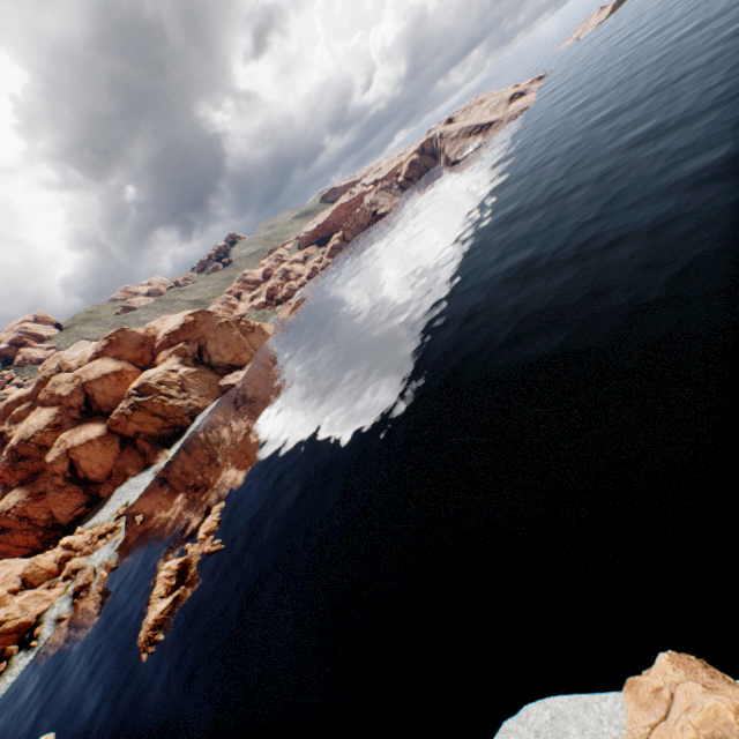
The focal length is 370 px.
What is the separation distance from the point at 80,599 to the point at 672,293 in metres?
86.5

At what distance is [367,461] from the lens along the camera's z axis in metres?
37.9

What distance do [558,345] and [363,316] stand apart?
42975mm

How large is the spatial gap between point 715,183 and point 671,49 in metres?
61.3

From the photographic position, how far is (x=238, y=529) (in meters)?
44.1

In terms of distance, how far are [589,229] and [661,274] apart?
1462cm

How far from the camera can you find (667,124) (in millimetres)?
49625

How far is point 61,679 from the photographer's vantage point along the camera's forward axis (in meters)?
44.7

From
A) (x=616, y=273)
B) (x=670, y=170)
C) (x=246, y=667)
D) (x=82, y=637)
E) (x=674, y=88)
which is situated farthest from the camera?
(x=674, y=88)

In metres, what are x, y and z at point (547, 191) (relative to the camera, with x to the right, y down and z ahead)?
(28.37, -28.37, 58.75)

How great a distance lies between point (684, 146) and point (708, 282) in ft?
90.2

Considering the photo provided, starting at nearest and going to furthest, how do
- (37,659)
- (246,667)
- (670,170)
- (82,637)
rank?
(246,667), (670,170), (82,637), (37,659)

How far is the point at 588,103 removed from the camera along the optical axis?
79.0 metres

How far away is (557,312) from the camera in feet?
118

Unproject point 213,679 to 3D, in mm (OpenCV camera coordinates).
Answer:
(-12710, 25185, 30016)

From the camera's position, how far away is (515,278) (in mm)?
45562

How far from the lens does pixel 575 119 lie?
76.4 m

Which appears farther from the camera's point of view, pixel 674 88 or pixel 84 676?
pixel 674 88

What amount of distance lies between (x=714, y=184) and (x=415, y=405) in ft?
117

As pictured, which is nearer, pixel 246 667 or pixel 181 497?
pixel 246 667

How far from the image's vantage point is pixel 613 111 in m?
65.8

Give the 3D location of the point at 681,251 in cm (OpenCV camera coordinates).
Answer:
(2673, -1013, 3162)
